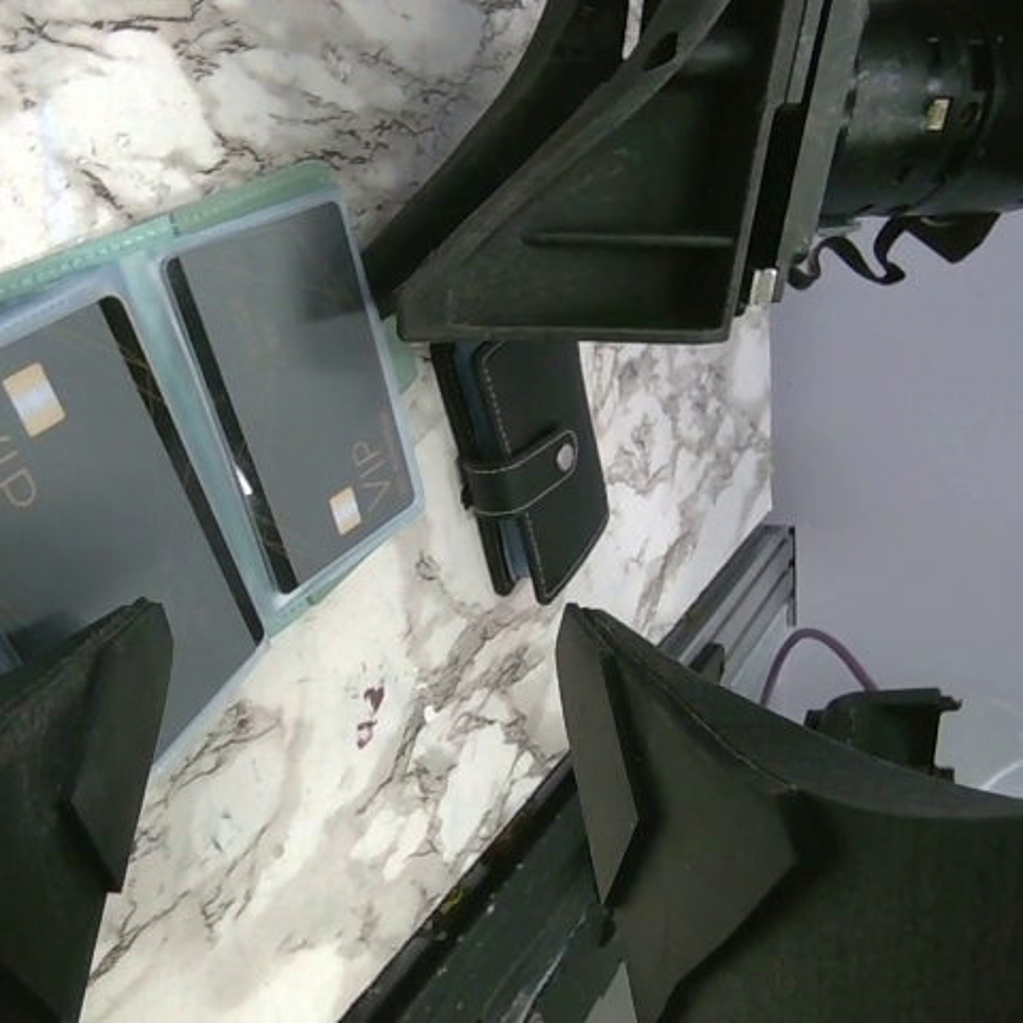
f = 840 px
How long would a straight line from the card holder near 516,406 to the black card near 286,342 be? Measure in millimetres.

Straight line: 104 millimetres.

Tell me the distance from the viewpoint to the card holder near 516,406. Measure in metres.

It's 0.280 metres away.

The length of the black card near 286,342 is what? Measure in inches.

Probably 3.3 inches.

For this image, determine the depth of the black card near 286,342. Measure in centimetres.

About 20.1 centimetres.

